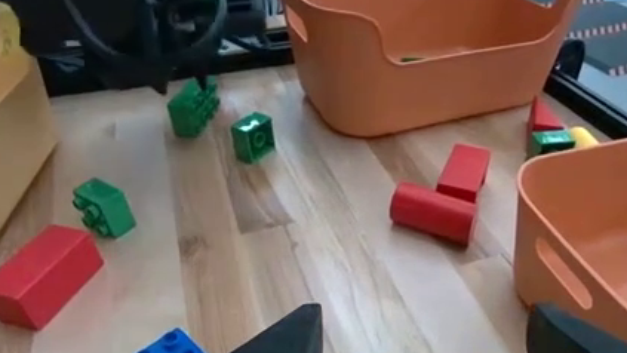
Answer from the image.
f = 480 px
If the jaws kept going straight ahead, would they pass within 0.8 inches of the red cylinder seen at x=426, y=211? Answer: no
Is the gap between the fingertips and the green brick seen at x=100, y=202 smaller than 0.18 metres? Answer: no
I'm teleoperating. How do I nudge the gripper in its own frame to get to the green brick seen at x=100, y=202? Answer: left 0.202 metres / down 0.033 metres / forward 0.223 metres
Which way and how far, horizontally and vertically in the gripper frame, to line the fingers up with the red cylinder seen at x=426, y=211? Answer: right 0.025 metres / down 0.043 metres
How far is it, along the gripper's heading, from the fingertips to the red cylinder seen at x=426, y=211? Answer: 0.236 metres
